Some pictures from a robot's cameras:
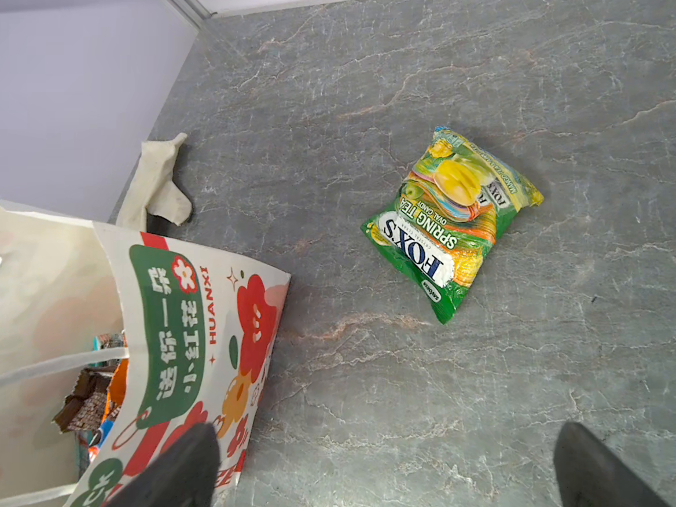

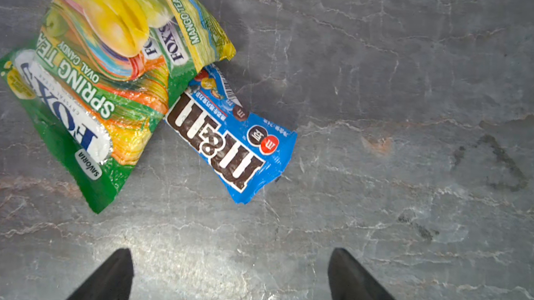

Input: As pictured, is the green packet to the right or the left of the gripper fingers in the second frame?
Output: left
